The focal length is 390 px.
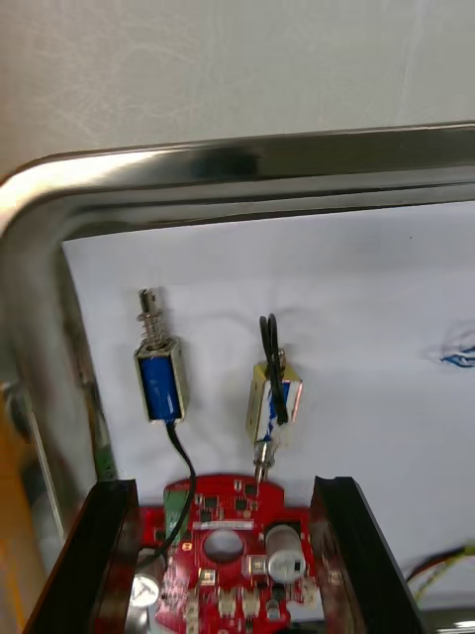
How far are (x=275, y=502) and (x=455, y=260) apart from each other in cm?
12.3

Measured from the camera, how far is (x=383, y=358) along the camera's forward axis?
0.154 m

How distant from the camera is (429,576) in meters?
0.192

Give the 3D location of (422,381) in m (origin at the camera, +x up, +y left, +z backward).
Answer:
(-0.031, -0.079, -0.158)

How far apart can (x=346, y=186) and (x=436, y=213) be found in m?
0.039

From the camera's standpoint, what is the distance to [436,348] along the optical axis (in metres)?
0.154

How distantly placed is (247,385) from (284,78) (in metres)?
0.111

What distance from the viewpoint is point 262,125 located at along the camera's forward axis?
129 millimetres

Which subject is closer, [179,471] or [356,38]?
[356,38]

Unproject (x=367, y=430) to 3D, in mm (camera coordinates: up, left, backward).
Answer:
(-52, -59, -164)

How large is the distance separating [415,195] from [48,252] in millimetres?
126

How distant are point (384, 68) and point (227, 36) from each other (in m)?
0.052

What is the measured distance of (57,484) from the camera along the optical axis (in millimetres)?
140

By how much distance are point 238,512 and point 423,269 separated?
0.125m

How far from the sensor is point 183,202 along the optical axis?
13.1 cm

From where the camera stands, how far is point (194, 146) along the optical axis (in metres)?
0.107

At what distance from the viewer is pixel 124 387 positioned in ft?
0.505

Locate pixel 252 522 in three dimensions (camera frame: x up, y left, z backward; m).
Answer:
(-0.093, -0.011, -0.167)

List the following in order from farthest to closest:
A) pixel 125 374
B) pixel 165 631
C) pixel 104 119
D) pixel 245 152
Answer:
pixel 165 631 > pixel 125 374 > pixel 104 119 > pixel 245 152

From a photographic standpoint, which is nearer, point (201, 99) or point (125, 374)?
point (201, 99)

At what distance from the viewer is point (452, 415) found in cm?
16.3

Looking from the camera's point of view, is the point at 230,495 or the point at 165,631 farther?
the point at 165,631

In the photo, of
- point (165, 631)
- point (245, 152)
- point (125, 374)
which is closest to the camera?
point (245, 152)
